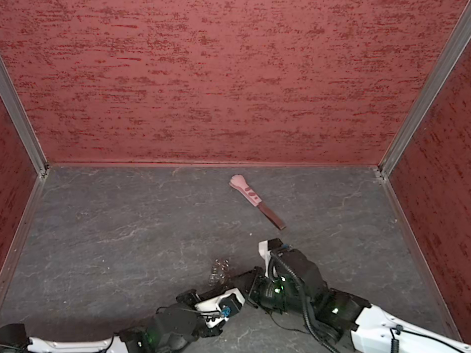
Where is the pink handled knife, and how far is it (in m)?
(237, 181), 1.151 m
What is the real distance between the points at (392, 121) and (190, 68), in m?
0.662
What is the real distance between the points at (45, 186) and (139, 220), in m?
0.368
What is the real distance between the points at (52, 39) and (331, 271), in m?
0.964
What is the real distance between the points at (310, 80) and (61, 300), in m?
0.899
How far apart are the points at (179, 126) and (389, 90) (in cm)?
63.1
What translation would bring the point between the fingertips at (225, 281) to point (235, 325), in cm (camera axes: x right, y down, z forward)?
3.2, 13.3, 10.1
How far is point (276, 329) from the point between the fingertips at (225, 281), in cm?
21.9
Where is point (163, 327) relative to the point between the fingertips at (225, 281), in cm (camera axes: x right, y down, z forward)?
-11.7, 3.3, -19.5
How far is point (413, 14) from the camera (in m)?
0.887
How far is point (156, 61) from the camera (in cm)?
97.4
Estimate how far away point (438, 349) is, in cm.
48.3
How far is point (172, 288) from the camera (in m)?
0.949
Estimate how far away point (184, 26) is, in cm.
89.7
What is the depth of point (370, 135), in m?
1.177
